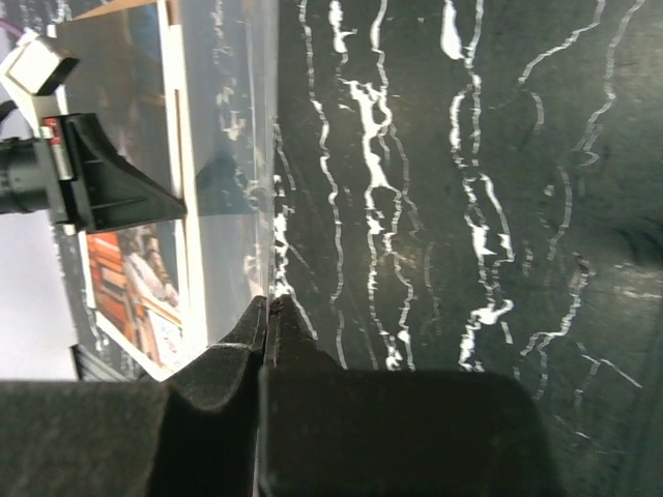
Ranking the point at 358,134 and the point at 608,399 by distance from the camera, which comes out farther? The point at 358,134 is the farther one.
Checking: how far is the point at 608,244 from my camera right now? I'd estimate 19.5 cm.
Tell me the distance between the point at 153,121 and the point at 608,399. Around 40.5 cm.
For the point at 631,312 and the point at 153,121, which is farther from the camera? The point at 153,121 is further.
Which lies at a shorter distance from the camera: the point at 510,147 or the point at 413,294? The point at 510,147, it seems.
